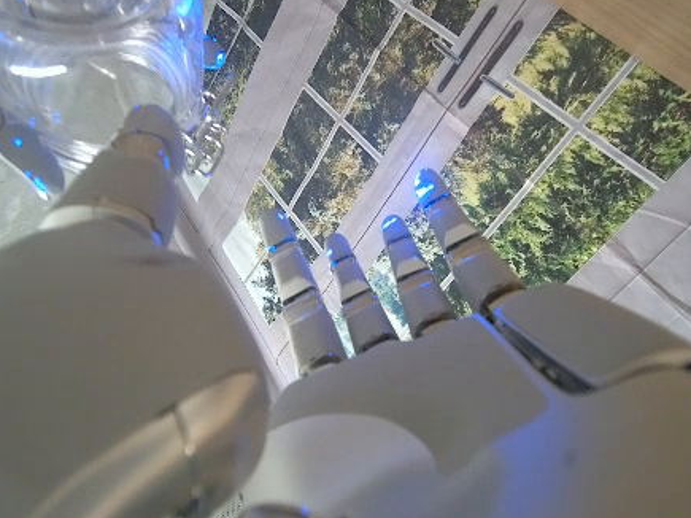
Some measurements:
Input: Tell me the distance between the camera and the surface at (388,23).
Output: 59 cm or so.
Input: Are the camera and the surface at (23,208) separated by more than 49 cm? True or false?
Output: True.
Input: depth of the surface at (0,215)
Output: 94 cm from the camera.
